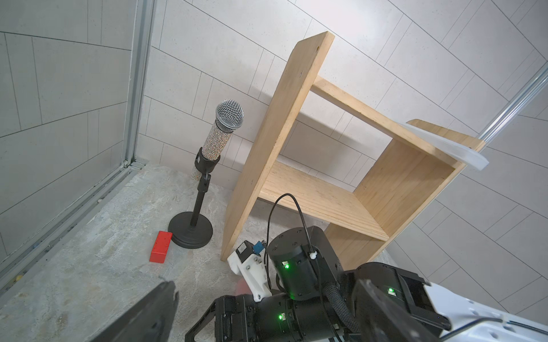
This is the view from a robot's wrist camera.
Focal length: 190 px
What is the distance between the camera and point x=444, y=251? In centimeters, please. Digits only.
74.7
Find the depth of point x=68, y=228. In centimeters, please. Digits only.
38.7
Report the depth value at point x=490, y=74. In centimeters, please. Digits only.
63.5
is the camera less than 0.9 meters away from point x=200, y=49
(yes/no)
Yes.
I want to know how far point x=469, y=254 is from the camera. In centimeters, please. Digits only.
68.2
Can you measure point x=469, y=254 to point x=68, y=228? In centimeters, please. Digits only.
117.6
